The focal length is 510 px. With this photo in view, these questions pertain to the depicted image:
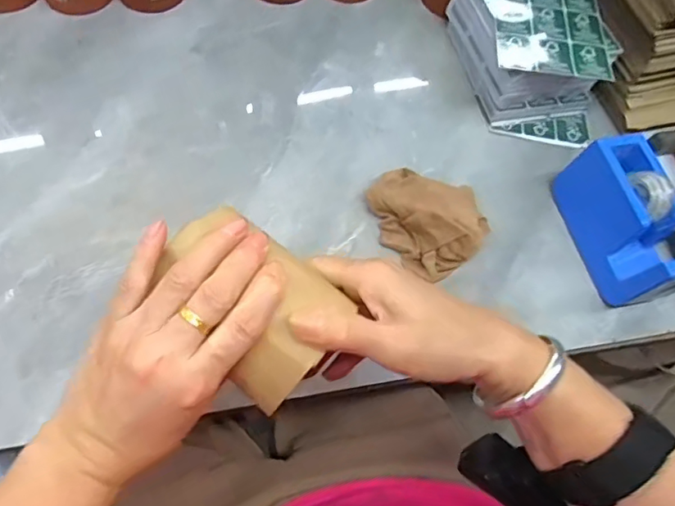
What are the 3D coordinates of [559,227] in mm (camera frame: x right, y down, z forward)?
(203, -24, 505)

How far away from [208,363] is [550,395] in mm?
189

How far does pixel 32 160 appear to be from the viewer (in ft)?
1.48

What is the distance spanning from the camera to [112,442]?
263 millimetres

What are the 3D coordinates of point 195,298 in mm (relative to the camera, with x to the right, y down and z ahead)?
(-76, 24, 267)

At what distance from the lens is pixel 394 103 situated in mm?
549

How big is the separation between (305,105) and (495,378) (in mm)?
334

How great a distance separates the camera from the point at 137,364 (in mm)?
254

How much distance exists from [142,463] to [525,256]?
366 millimetres

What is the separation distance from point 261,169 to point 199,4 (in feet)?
0.75

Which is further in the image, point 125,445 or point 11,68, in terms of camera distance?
point 11,68

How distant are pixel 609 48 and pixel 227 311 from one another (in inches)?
17.56

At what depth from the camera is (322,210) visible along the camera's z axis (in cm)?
48.2

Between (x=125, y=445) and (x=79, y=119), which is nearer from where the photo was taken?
(x=125, y=445)

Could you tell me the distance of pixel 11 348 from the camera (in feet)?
1.25

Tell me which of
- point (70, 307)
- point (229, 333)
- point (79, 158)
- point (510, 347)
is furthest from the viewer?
point (79, 158)

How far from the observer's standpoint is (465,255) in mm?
450

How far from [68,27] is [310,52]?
262 mm

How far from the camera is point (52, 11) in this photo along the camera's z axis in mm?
526

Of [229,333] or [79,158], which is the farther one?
[79,158]

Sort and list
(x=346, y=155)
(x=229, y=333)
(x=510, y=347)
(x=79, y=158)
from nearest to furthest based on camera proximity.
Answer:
1. (x=229, y=333)
2. (x=510, y=347)
3. (x=79, y=158)
4. (x=346, y=155)

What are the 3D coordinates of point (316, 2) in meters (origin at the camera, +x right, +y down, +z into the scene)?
(-0.026, -0.287, 0.590)

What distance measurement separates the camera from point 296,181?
0.49 m
